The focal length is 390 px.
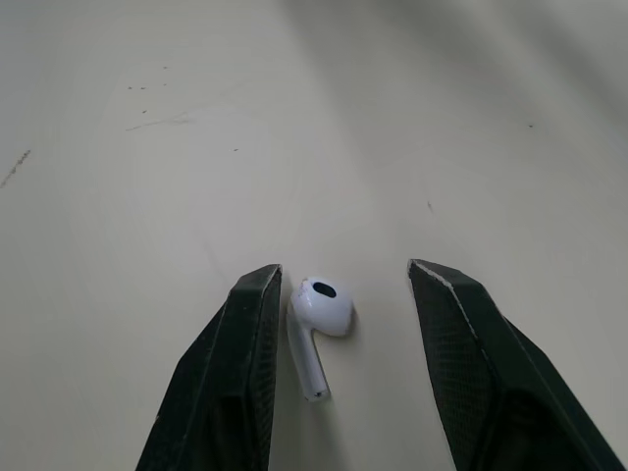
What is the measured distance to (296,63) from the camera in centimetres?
14.5

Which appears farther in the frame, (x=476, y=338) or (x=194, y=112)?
(x=194, y=112)

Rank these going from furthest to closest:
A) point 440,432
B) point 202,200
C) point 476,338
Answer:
point 202,200, point 440,432, point 476,338

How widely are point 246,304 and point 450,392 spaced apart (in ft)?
0.140

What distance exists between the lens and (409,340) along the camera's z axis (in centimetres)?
10.1

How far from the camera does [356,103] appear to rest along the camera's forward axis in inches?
5.43

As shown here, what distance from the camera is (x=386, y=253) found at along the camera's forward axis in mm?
113

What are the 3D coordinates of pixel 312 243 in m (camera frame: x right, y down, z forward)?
(-0.001, 0.002, 0.113)

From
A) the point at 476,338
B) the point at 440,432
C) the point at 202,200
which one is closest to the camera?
the point at 476,338

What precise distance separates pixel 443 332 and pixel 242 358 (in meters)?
0.040

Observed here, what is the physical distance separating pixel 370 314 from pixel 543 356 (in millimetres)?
47

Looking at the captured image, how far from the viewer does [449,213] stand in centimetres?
12.0

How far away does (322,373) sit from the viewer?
0.097 meters

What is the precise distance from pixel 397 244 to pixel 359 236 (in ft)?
0.038

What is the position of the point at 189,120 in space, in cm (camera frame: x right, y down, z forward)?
(-4.4, -4.0, 13.2)

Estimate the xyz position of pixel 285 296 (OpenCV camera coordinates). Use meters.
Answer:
(-0.009, 0.017, 0.107)

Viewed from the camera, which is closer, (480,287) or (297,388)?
(480,287)

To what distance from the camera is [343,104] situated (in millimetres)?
138

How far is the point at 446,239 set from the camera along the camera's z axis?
4.56 inches

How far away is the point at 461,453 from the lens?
70 mm

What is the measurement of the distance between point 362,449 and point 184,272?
6.6 centimetres

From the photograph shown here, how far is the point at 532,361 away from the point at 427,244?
0.184 feet

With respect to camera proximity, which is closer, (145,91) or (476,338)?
(476,338)
